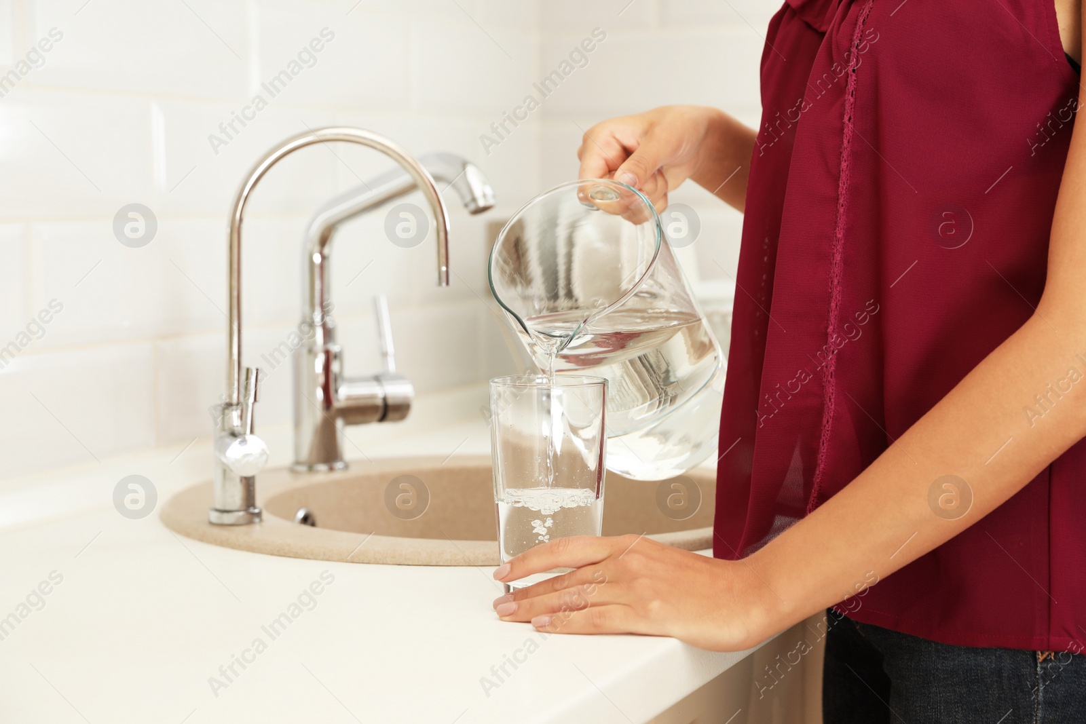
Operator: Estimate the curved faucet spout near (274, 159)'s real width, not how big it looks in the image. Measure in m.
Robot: 0.16 metres
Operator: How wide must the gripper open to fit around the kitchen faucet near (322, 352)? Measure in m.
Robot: 0.17 metres
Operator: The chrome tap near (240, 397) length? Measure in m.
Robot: 0.29 metres
